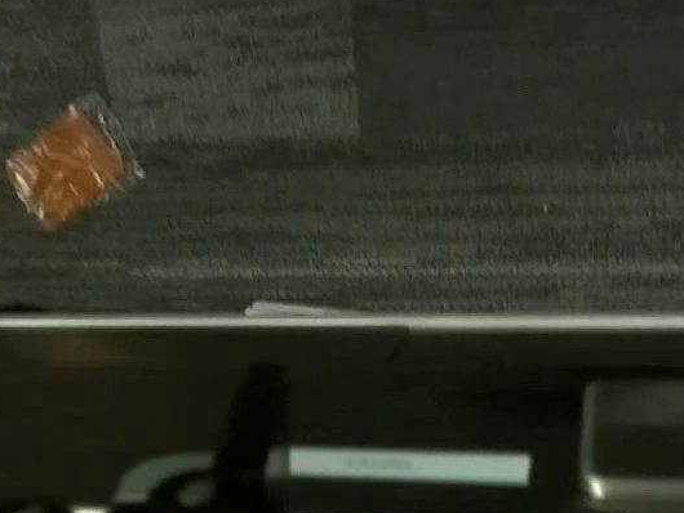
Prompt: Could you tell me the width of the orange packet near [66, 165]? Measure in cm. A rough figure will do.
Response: 12

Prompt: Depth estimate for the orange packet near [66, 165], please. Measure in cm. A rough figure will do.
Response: 122

